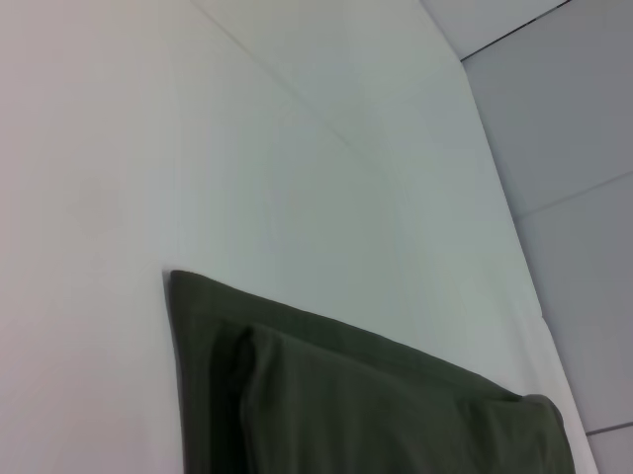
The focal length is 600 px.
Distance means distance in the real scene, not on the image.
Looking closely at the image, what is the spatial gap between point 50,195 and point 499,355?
0.568 m

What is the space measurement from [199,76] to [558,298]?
813 millimetres

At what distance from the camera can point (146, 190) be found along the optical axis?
0.295m

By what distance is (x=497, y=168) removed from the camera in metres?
1.148

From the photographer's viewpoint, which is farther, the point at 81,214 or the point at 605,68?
the point at 605,68

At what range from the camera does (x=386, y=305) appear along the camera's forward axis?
478mm

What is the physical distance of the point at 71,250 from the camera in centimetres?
24.4

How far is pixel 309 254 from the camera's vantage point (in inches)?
15.97

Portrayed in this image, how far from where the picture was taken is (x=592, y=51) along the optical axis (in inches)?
43.54

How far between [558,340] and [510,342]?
27.7cm

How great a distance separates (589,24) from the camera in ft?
3.692

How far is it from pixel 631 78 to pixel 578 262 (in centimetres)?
33.8

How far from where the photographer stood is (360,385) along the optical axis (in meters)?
0.390

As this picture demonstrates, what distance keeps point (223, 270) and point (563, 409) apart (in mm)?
696

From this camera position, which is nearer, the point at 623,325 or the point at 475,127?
the point at 623,325

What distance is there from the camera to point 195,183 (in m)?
0.329

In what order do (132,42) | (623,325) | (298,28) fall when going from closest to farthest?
(132,42) → (298,28) → (623,325)

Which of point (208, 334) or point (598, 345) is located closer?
point (208, 334)

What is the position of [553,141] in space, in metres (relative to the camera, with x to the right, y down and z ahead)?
(0.440, -0.180, 1.099)

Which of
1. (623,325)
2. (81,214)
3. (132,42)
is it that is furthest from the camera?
(623,325)

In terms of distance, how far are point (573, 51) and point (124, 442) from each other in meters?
1.139

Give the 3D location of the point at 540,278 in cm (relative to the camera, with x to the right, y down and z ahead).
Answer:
(39.1, 6.5, 103.1)

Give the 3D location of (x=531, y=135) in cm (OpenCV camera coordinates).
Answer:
(41.1, -19.6, 112.9)
